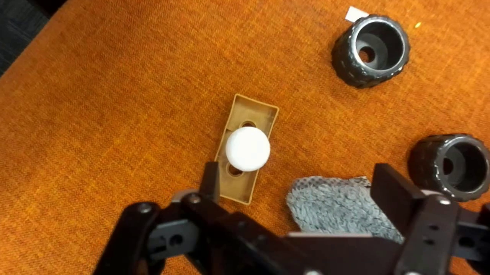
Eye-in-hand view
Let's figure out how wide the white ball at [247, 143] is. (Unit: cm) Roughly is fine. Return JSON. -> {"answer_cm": 4}
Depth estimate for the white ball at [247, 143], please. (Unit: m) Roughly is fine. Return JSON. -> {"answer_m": 0.22}
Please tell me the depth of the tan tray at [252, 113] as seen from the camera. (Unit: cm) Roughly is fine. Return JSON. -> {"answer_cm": 26}
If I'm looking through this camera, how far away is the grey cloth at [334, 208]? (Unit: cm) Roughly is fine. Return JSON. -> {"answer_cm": 22}
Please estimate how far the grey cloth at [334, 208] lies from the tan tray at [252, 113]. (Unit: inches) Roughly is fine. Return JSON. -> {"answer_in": 4}
